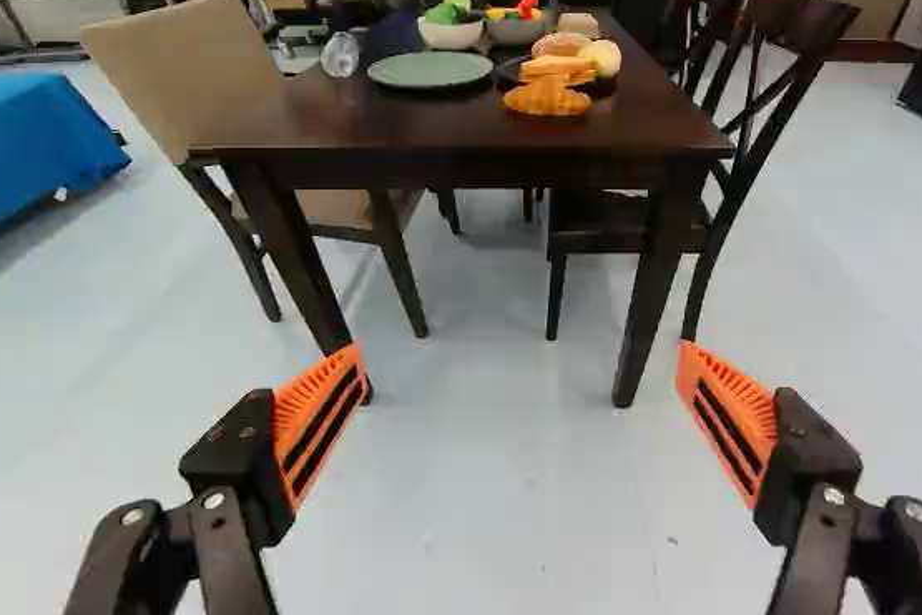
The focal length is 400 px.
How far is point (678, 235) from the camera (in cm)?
66.1
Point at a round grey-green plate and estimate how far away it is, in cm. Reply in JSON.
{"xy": [426, 68], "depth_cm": 81.1}
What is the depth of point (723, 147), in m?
0.543
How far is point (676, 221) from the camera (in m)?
0.642
